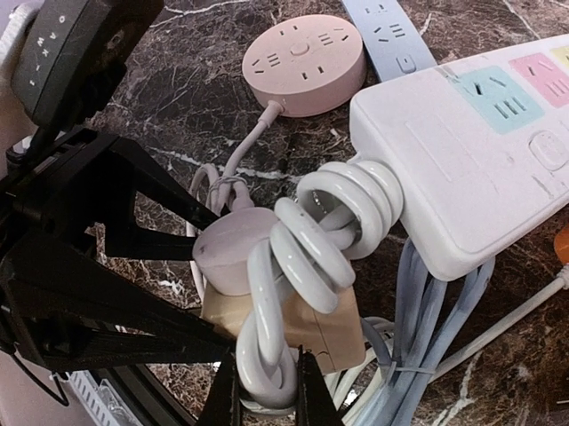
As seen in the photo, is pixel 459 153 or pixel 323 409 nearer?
pixel 323 409

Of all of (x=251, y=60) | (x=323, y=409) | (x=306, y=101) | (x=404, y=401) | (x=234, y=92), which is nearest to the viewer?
(x=323, y=409)

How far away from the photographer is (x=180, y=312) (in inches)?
3.67

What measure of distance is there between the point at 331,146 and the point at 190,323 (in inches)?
6.66

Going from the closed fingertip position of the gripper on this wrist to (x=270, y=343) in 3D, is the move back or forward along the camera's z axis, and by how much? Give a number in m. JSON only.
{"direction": "back", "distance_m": 0.022}

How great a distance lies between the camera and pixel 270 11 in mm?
296

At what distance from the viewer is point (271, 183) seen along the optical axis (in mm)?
235

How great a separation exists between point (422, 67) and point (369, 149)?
12.2cm

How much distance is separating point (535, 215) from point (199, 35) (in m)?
0.40

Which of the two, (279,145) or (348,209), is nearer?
(348,209)

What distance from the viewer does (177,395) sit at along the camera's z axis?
220mm

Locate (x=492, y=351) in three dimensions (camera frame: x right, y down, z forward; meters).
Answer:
(0.132, 0.084, 0.141)

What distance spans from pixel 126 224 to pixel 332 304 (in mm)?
117

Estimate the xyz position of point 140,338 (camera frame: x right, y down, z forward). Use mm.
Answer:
(-50, 46, 99)

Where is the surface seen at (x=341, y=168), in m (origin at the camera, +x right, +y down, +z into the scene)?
(0.021, -0.015, 0.095)

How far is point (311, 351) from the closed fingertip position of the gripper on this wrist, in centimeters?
1.5

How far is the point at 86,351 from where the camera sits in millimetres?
92

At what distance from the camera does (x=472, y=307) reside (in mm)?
142

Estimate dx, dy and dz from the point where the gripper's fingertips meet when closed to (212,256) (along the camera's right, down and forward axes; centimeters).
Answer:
(-2.3, -3.7, 1.3)

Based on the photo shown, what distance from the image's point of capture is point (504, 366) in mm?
134

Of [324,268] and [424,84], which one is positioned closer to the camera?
[324,268]

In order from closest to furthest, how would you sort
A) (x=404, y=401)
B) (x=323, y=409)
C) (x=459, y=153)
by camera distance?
(x=323, y=409)
(x=459, y=153)
(x=404, y=401)

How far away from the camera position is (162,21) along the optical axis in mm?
402

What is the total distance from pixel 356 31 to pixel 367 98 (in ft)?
0.47

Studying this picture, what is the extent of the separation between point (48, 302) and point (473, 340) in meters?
0.21

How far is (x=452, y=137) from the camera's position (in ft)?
0.31

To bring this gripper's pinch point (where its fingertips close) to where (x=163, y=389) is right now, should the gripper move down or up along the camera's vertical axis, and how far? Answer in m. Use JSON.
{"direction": "down", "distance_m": 0.104}
